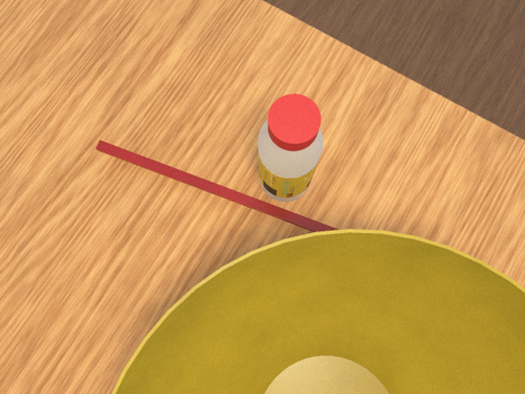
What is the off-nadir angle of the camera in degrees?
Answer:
Roughly 13 deg
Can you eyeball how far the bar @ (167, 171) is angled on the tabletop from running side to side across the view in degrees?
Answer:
Roughly 21 deg
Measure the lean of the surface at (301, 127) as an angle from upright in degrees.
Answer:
Roughly 90 deg
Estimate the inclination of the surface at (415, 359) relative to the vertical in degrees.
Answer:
Roughly 42 deg
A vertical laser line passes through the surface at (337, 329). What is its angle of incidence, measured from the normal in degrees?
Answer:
Roughly 44 deg
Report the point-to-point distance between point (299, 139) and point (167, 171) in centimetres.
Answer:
Roughly 15.4 centimetres
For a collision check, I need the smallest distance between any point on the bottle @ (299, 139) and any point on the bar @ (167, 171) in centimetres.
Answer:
Roughly 0.5 centimetres
